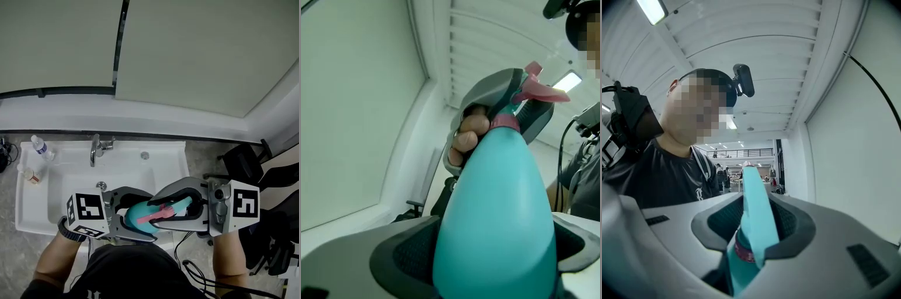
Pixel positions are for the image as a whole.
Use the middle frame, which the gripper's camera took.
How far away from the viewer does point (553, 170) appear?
243.0cm

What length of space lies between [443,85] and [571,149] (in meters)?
4.019

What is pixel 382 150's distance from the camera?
65.64 inches

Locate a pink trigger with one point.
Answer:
(546, 95)

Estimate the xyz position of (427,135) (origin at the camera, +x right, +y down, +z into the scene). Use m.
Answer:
(-0.503, -0.286, 2.577)

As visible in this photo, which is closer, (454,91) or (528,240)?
(528,240)

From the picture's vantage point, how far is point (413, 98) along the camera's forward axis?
1.959 m

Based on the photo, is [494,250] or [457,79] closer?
[494,250]

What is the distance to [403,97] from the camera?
1708 millimetres

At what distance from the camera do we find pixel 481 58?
5.212 feet

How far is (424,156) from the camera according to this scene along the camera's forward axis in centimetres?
284.5

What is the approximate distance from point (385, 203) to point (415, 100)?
174.0cm

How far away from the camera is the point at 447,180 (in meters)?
1.590

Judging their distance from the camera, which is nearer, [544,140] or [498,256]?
[498,256]

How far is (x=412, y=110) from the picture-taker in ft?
6.617

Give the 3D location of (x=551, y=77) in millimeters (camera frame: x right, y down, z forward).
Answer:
(1431, -1172, 1175)

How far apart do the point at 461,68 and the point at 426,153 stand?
6.374 feet

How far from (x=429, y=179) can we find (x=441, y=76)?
217.6 cm
